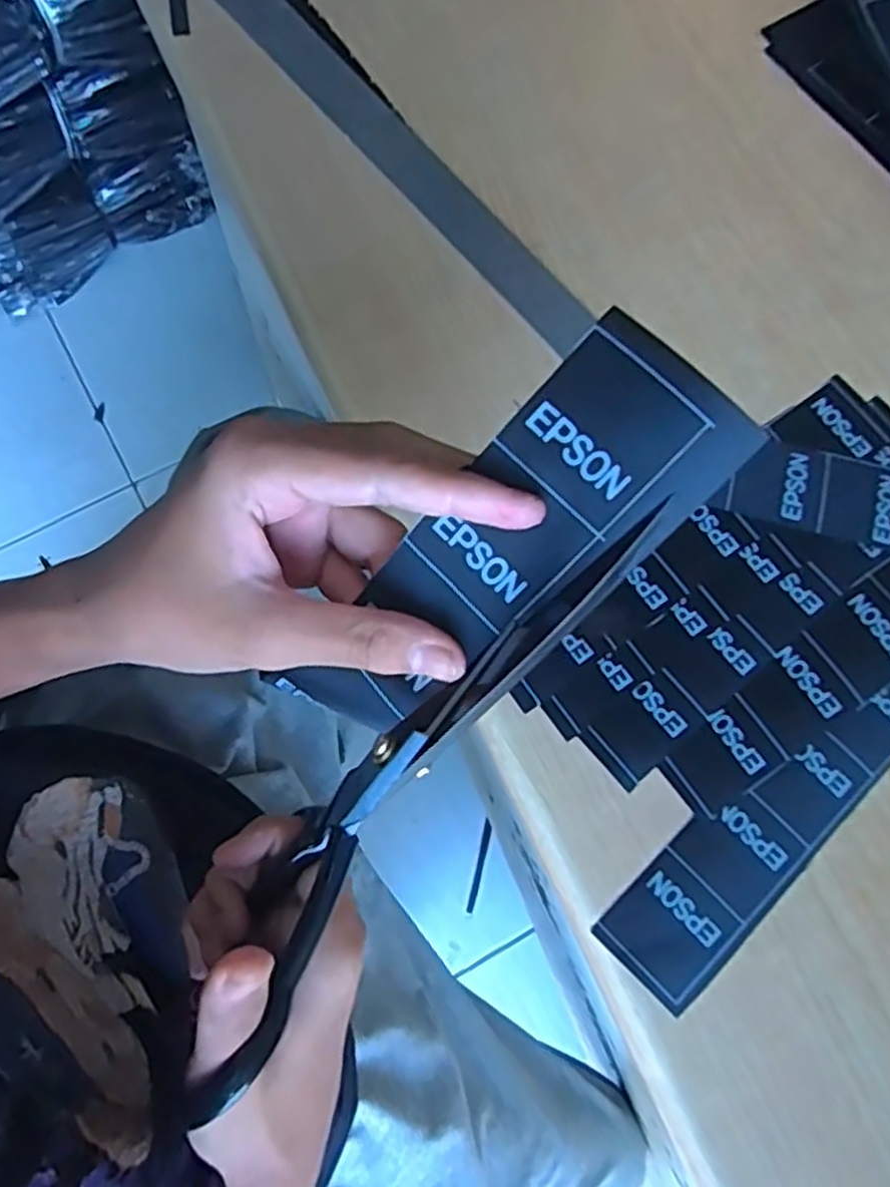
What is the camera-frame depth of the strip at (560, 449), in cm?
22.4
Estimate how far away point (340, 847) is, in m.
0.240
